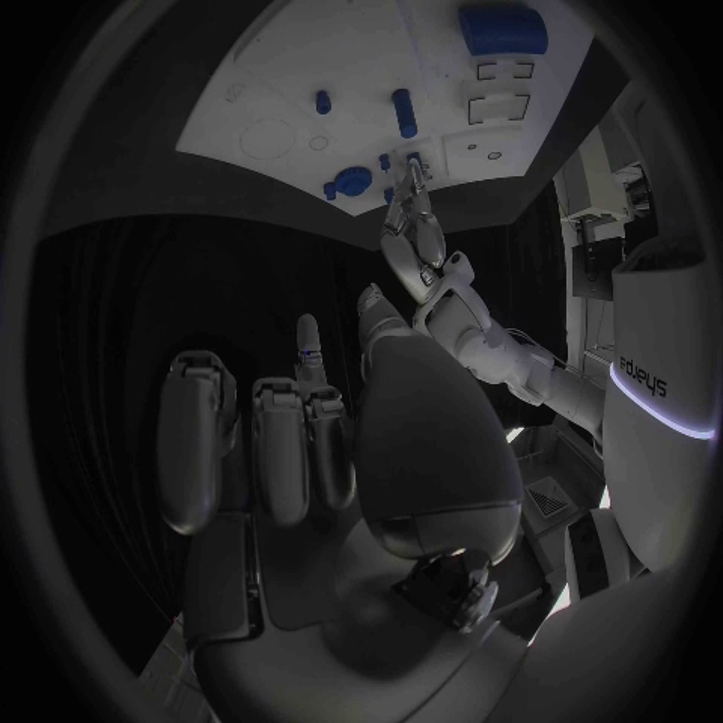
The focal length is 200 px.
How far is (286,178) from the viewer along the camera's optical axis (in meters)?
0.242

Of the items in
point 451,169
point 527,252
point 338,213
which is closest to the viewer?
point 451,169

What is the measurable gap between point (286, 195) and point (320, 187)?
0.060 m

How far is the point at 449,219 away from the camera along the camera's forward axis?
534 millimetres

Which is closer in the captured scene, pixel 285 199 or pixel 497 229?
pixel 285 199

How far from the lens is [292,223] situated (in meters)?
0.413

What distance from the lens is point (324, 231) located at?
20.12 inches

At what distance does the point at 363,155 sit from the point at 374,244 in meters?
0.527

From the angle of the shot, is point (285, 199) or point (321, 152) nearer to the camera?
point (321, 152)

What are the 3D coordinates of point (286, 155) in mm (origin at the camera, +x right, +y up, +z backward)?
(-89, 208, -196)

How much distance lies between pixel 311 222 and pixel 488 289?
118.3cm

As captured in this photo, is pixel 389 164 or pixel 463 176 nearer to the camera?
pixel 389 164

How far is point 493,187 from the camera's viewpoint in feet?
1.038

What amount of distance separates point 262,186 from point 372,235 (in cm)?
44.5

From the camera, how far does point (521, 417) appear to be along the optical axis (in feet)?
3.867

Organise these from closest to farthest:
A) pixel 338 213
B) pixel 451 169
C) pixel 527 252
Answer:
pixel 451 169 → pixel 338 213 → pixel 527 252

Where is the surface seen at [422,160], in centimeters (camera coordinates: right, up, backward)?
(9.8, 24.1, -23.7)

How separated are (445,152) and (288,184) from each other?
0.242 m

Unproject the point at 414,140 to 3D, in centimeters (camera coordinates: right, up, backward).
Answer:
(7.7, 23.4, -20.1)

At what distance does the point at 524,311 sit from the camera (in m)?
1.097

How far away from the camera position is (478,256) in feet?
3.524

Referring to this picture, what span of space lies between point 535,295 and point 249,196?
1.615 metres

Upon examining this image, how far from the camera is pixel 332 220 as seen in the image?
0.451 m
